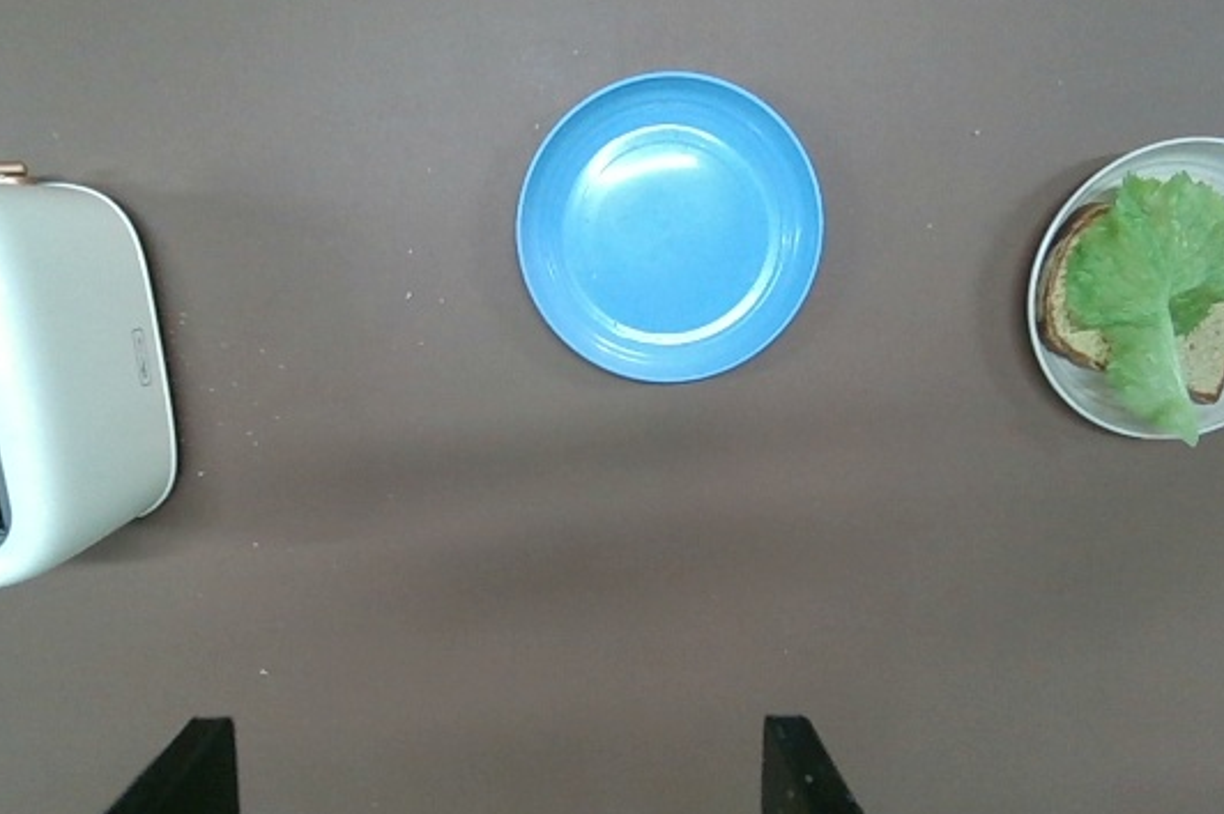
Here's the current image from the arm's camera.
Would you say the toaster at (3,286) or the blue plate at (672,203) is farther from the camera?

The blue plate

Would you mind estimating how wide the blue plate at (672,203) is?

About 7.8 inches

Distance, the toaster at (3,286) to the blue plate at (672,203)?

About 15.5 inches

